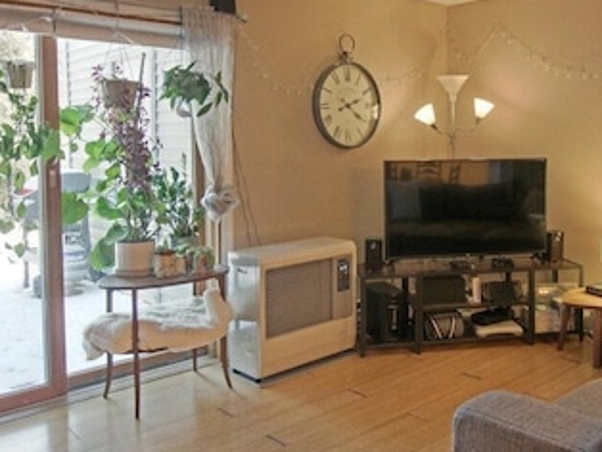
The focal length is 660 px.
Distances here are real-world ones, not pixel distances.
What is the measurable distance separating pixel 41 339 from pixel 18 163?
0.92 metres

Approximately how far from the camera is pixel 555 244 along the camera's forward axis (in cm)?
430

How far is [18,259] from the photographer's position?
11.8 ft

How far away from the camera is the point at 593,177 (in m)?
4.31

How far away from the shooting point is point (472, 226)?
4278mm

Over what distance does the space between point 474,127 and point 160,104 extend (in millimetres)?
2421

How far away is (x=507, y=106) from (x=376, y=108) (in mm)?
1001

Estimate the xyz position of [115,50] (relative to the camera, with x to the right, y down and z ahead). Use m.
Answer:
(-0.98, -0.96, 3.71)

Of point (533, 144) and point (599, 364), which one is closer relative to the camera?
point (599, 364)

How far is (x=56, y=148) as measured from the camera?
3.49 metres

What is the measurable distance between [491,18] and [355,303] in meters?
2.39

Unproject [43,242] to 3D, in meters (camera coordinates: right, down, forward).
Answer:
(-1.29, 0.07, 3.61)

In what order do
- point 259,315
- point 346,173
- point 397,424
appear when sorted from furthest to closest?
point 346,173, point 259,315, point 397,424

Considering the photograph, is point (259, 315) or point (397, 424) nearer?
point (397, 424)

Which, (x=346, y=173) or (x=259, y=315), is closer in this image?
(x=259, y=315)

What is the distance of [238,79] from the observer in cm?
402

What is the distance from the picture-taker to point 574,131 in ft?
14.4

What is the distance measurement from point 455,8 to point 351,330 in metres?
2.68

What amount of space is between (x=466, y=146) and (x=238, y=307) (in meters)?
2.31

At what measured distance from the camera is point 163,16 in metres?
3.72

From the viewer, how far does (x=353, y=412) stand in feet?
11.0

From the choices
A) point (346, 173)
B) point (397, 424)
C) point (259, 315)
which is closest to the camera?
point (397, 424)

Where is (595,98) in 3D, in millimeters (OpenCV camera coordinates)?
(1990, -863, 4223)
